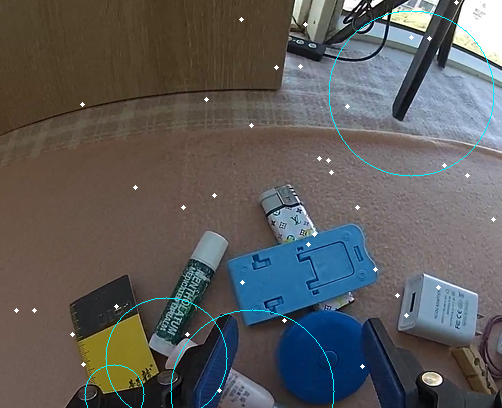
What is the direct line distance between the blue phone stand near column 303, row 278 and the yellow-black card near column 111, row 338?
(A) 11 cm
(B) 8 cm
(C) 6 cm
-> A
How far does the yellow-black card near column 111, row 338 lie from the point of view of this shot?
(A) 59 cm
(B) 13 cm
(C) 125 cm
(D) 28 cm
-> B
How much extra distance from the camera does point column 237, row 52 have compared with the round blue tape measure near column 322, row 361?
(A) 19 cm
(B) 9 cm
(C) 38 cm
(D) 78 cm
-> B
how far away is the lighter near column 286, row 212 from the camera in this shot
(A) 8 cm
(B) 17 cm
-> B
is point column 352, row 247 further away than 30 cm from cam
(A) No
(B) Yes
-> A
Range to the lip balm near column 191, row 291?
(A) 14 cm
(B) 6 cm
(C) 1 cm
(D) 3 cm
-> A
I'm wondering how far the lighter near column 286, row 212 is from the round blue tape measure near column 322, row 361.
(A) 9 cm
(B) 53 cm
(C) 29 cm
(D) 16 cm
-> A
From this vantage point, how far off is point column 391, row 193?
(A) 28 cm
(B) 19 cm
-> B
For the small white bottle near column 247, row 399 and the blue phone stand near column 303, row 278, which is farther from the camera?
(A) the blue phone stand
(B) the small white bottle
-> A
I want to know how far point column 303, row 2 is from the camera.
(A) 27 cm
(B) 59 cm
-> A
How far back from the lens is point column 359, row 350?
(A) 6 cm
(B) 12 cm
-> B
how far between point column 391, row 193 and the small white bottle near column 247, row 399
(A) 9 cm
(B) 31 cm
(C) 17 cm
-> C
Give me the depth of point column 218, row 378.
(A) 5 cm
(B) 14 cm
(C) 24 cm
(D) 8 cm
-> D
